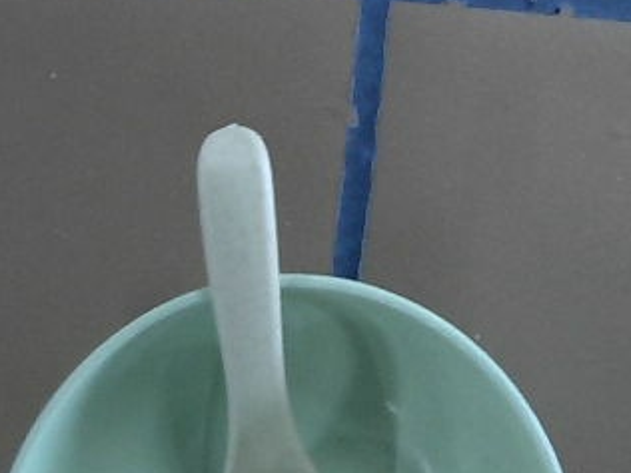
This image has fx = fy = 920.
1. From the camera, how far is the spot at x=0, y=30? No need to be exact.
The depth is 29 centimetres.
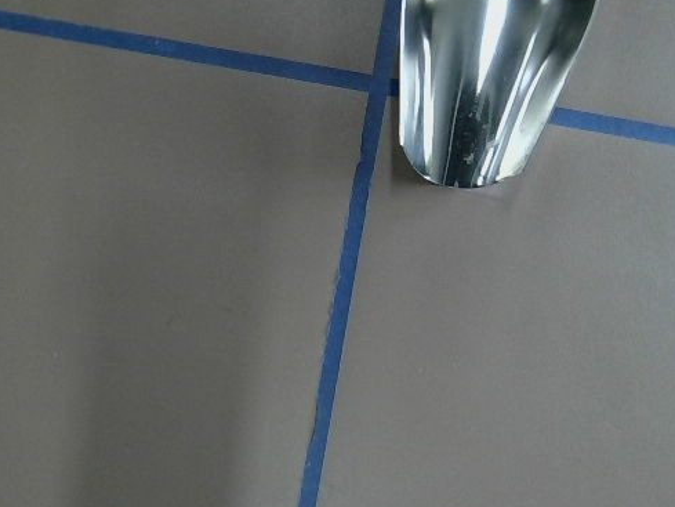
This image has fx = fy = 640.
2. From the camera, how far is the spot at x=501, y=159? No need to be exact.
The depth is 33 centimetres.
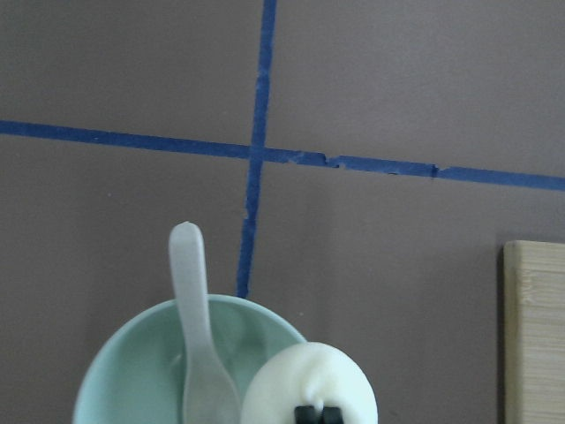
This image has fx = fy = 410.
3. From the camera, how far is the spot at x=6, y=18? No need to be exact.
The depth is 30 centimetres.
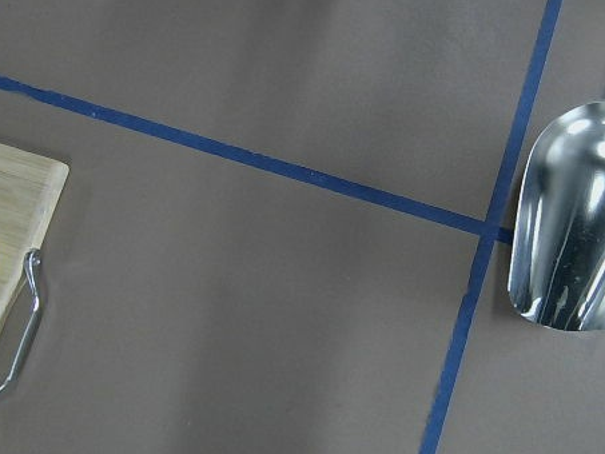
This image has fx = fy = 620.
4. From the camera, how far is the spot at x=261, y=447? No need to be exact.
The depth is 41 centimetres.
